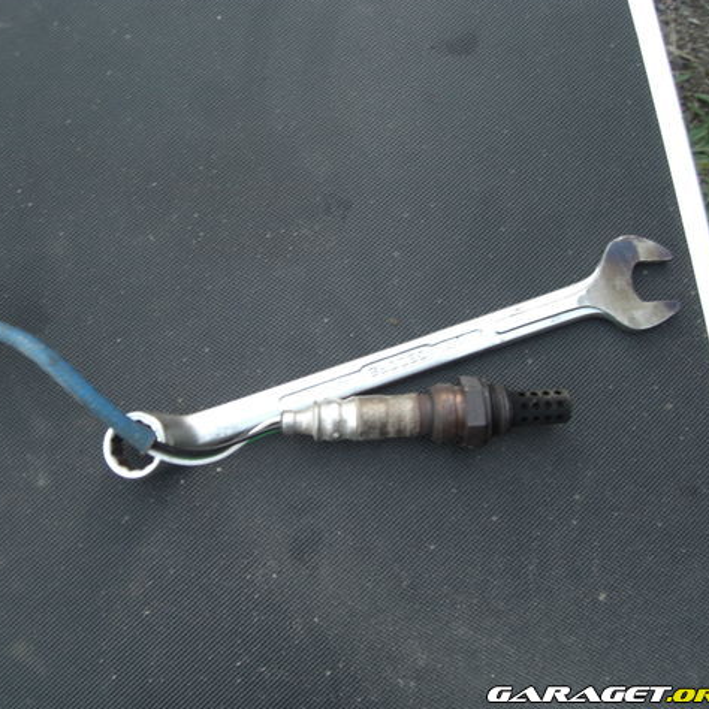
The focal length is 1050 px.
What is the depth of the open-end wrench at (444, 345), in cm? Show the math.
Opposite edges: (144, 414), (633, 282)
True size parallel to the image plane ≈ 18.4 cm
Size in pixels = √((633 - 144)² + (414 - 282)²) = 507 px
Distance from the camera = focal length · true size / size in pixels = 1050 · 18.4 / 507 = 38.1 cm
